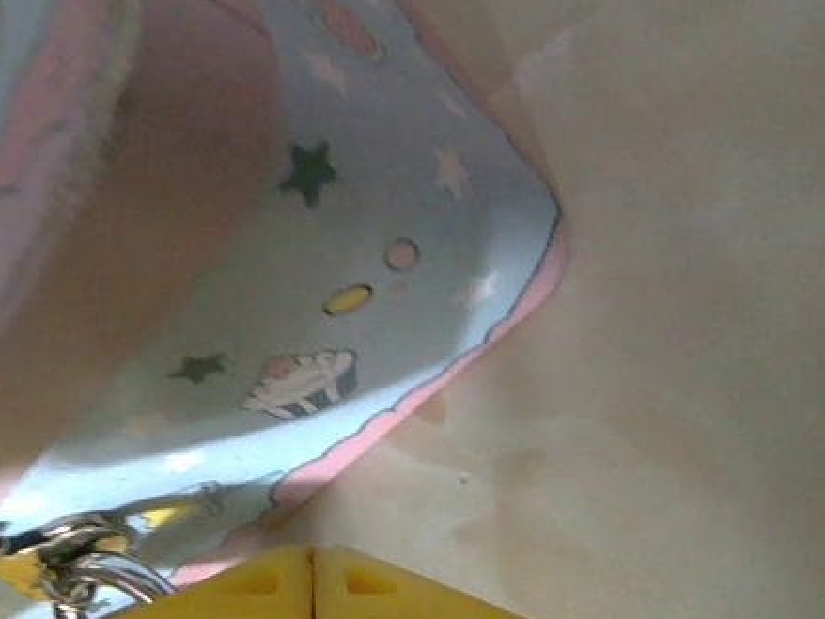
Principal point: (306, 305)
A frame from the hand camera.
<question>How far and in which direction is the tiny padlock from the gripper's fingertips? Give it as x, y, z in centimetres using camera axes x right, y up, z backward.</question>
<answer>(-3.4, -0.3, -2.2)</answer>
